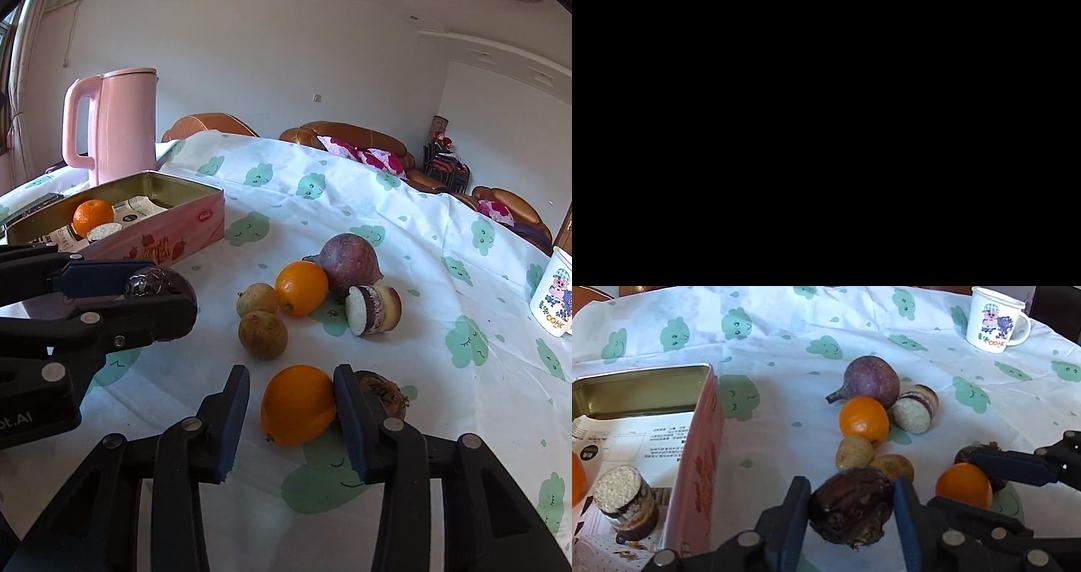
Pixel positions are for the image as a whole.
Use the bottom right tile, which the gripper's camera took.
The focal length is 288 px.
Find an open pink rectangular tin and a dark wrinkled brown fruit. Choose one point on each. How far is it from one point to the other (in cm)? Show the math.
Open pink rectangular tin: at (703, 461), depth ~ 14.6 cm
Dark wrinkled brown fruit: at (851, 505), depth ~ 10.3 cm
Offset in the image plane ~ 8.4 cm
Depth offset = 14.6 - 10.3 = 4.3 cm
Total distance = sqrt(offset in the image plane**2 + depth offset**2) = sqrt(8.4**2 + 4.3**2) = 9.4 cm
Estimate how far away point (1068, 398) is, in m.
0.33
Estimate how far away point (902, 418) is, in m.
0.23
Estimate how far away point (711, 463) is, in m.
0.16
